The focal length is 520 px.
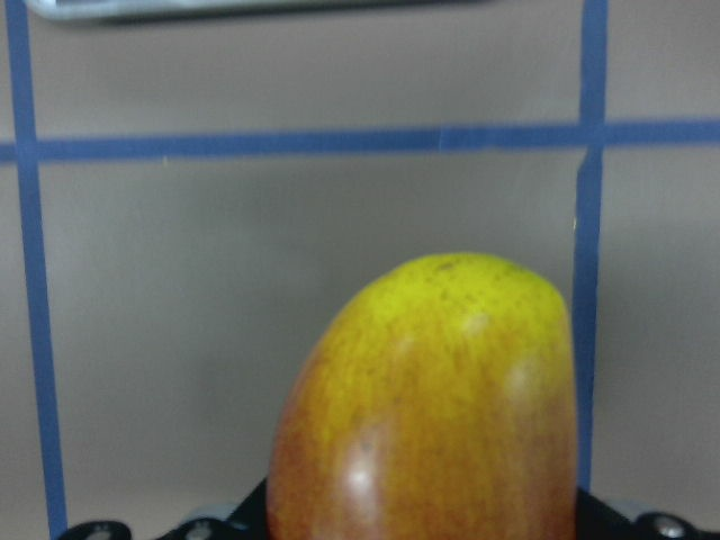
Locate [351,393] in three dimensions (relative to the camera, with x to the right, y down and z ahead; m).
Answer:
(-0.002, 0.026, 0.112)

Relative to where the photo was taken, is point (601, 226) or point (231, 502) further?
point (231, 502)

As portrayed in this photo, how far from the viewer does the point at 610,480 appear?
220mm

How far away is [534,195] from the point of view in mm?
211

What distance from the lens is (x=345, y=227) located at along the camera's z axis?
220mm

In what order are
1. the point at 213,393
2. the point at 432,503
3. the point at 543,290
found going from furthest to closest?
the point at 213,393 → the point at 543,290 → the point at 432,503

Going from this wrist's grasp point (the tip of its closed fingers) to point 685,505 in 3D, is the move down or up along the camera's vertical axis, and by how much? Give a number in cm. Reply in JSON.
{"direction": "down", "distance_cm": 4.1}

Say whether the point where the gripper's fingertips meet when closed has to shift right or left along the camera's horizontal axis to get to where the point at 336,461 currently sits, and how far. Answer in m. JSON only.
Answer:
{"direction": "left", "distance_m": 0.018}

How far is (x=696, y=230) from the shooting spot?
0.21 m

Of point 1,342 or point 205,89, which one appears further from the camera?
point 1,342

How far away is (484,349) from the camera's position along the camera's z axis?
114 mm

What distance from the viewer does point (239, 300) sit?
0.23 m

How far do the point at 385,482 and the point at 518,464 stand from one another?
0.03 m

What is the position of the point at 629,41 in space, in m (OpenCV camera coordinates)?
(0.104, -0.090, 0.202)

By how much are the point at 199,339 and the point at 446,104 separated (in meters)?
0.14

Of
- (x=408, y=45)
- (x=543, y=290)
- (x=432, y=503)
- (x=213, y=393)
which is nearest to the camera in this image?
(x=432, y=503)

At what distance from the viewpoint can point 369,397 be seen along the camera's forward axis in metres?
0.11

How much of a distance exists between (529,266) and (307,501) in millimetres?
143

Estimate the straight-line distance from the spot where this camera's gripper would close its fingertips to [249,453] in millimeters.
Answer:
101

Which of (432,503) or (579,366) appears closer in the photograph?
(432,503)

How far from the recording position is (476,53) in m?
0.21

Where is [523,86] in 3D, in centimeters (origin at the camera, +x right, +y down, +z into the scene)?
(6.4, -7.4, 20.7)

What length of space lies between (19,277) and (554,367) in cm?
23.2

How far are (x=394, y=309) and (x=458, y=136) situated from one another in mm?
114

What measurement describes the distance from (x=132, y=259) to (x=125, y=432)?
0.08 m

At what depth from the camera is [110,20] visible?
21.7cm

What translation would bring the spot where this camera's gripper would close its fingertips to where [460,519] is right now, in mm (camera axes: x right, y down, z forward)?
(7, -8, -56)
